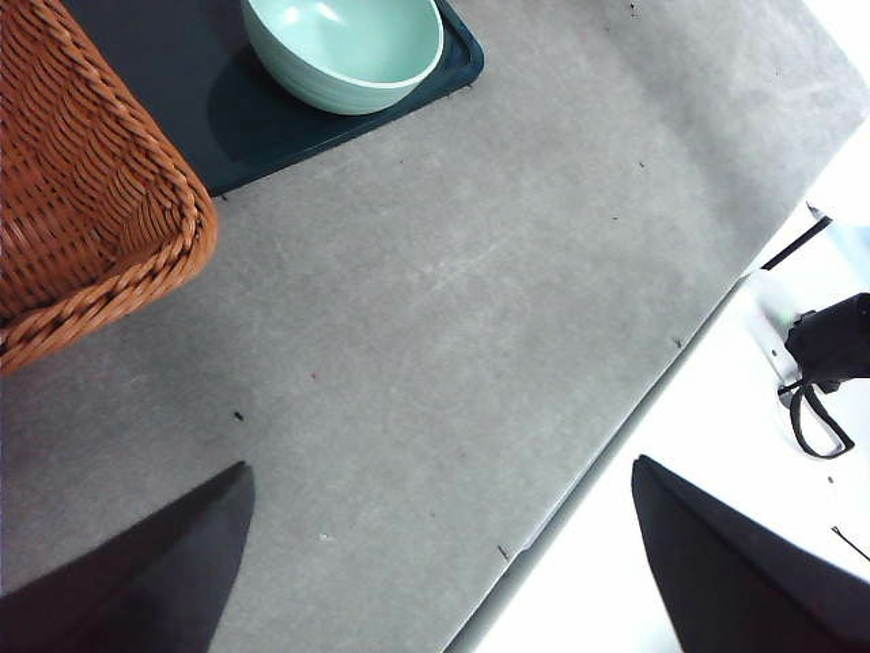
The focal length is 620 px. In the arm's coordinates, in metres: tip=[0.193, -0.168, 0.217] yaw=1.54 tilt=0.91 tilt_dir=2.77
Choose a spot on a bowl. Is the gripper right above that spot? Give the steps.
Bowl: pixel (348, 57)
Going straight down, the gripper lands at: (281, 578)
Gap right in the image ≈ 0.002 m
Gap up in the image ≈ 0.316 m
Image right, in the arm's axes = (cos(yaw), sin(yaw)) = (cos(1.54), sin(1.54)) = (0.031, 1.000)
Image up, in the arm's axes = (-sin(yaw), cos(yaw)) = (-1.000, 0.031)
Move = gap right × image right + gap up × image up = 0.002 × (0.031, 1.000) + 0.316 × (-1.000, 0.031) = (-0.316, 0.012) m
Target = tip + move = (0.193, -0.168) + (-0.316, 0.012) = (-0.123, -0.156) m
Length of the move = √((-0.316)² + 0.012²) = 0.316 m
Lined up (within 0.02 m)? 0.316 ≥ 0.02, so no
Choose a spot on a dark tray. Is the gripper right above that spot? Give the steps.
Dark tray: pixel (182, 53)
Going straight down, the gripper lands at: (281, 578)
Gap right in the image ≈ -0.093 m
Gap up in the image ≈ 0.276 m
Image right, in the arm's axes = (cos(yaw), sin(yaw)) = (cos(1.54), sin(1.54)) = (0.031, 1.000)
Image up, in the arm's axes = (-sin(yaw), cos(yaw)) = (-1.000, 0.031)
Move = gap right × image right + gap up × image up = -0.093 × (0.031, 1.000) + 0.276 × (-1.000, 0.031) = (-0.279, -0.084) m
Target = tip + move = (0.193, -0.168) + (-0.279, -0.084) = (-0.086, -0.252) m
Length of the move = √((-0.279)² + (-0.084)²) = 0.291 m
Lined up (within 0.02 m)? 0.291 ≥ 0.02, so no
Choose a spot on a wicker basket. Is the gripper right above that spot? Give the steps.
Wicker basket: pixel (110, 223)
Going straight down, the gripper lands at: (281, 578)
Gap right in the image ≈ -0.101 m
Gap up in the image ≈ 0.147 m
Image right, in the arm's axes = (cos(yaw), sin(yaw)) = (cos(1.54), sin(1.54)) = (0.031, 1.000)
Image up, in the arm's axes = (-sin(yaw), cos(yaw)) = (-1.000, 0.031)
Move = gap right × image right + gap up × image up = -0.101 × (0.031, 1.000) + 0.147 × (-1.000, 0.031) = (-0.150, -0.096) m
Target = tip + move = (0.193, -0.168) + (-0.150, -0.096) = (0.043, -0.264) m
Length of the move = √((-0.150)² + (-0.096)²) = 0.178 m
Lined up (within 0.02 m)? 0.178 ≥ 0.02, so no
